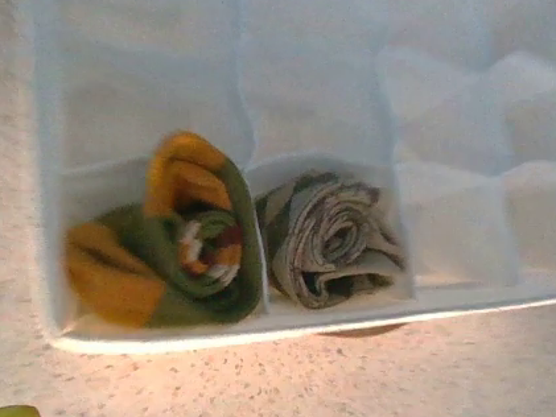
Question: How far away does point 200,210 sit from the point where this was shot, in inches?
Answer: Roughly 9.0 inches from the viewpoint.

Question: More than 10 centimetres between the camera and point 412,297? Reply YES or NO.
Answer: YES.

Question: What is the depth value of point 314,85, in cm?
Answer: Around 27.3 centimetres.

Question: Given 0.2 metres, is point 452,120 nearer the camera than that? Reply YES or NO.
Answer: NO.

